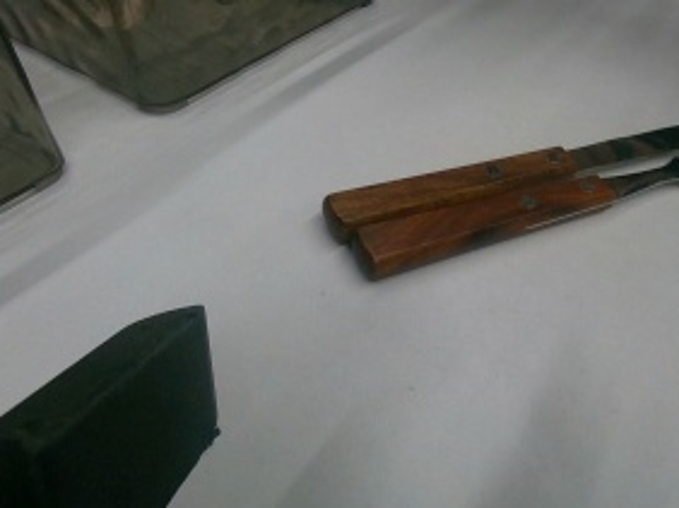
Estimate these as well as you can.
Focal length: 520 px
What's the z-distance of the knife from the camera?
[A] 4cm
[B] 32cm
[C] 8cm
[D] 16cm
D
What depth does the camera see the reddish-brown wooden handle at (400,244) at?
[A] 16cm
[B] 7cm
A
